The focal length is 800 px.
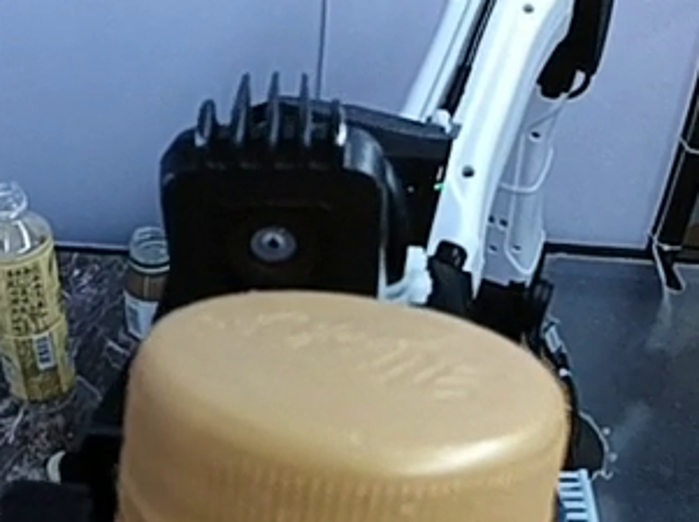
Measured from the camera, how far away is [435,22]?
0.769 m

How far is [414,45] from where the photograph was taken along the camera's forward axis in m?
0.784

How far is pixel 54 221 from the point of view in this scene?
91.0 cm

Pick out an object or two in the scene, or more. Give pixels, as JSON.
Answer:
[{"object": "small bottle", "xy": [147, 274]}]

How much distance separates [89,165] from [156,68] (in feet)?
0.485

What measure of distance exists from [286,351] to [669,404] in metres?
0.722

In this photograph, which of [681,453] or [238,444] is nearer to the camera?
[238,444]

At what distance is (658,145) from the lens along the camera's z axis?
2.756ft

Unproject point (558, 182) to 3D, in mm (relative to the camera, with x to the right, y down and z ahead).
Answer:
(235, -88, 874)

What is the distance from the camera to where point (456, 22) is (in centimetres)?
36.2

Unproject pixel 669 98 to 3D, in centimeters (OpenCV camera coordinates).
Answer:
(34.9, -17.6, 80.9)

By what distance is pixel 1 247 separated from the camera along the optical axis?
0.553m

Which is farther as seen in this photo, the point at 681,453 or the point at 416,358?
the point at 681,453

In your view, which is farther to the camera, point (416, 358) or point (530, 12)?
point (530, 12)

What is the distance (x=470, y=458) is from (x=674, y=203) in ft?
2.884

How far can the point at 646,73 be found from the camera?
79.4 cm

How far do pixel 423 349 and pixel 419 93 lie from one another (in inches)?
11.17

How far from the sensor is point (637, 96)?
80.9 centimetres
